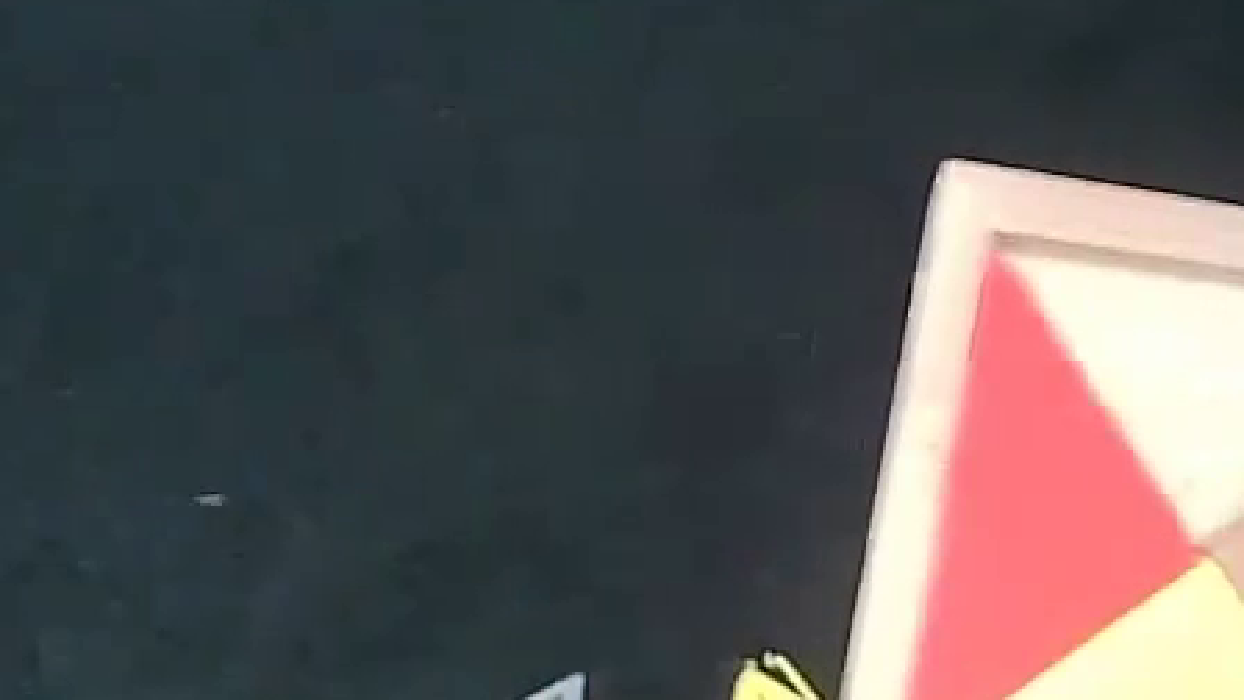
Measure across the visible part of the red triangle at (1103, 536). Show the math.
True size: about 4.7 cm
Edge pixels: (943, 507), (1191, 553)
Apparent size = sqrt((1191 - 943)^2 + (553 - 507)^2) = 252 px
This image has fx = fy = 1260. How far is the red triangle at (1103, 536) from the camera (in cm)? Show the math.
Distance = focal length * true size / apparent size = 1260 * 4.7 / 252 = 23.5 cm
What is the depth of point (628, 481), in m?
0.221
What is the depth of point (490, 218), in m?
0.211
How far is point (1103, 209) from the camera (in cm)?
21.5
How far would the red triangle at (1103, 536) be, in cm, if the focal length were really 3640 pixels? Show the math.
Distance = focal length * true size / apparent size = 3640 * 4.7 / 252 = 67.9 cm
